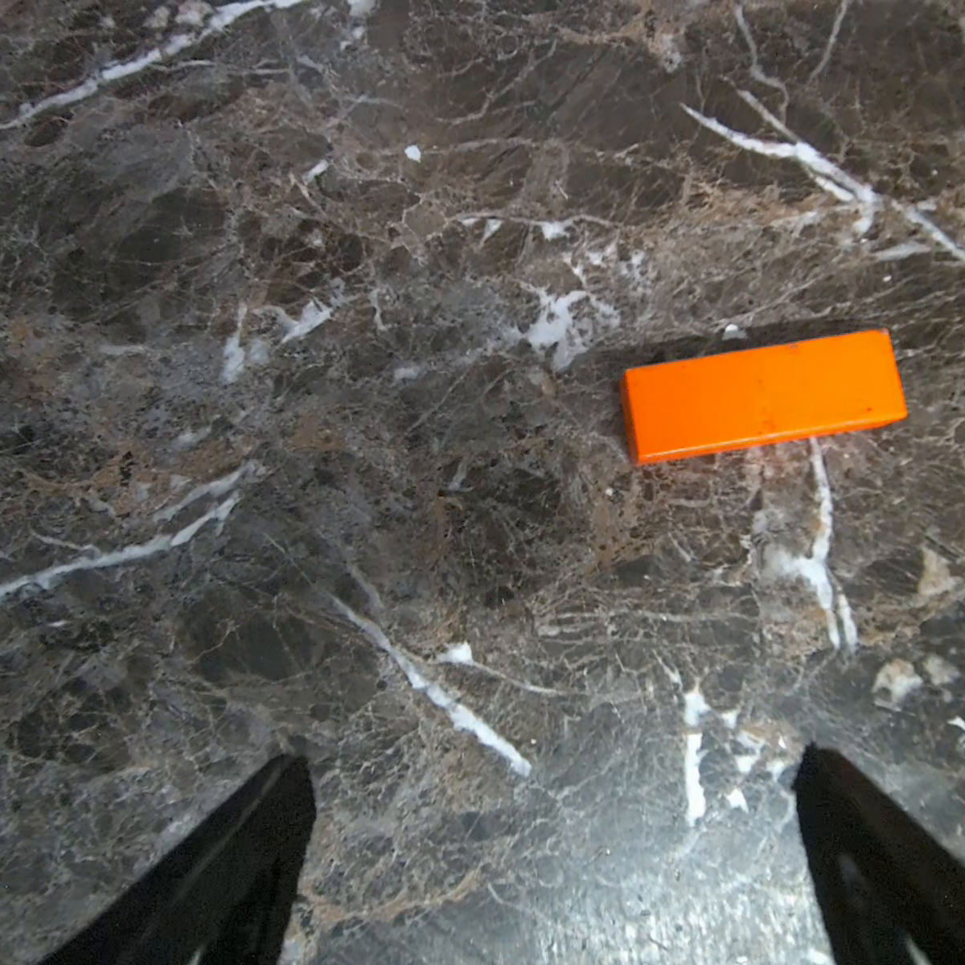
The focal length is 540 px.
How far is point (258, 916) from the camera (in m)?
0.082
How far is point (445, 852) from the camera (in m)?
0.172
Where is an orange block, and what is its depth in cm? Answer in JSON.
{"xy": [738, 400], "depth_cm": 17.6}
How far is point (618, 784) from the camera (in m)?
0.174
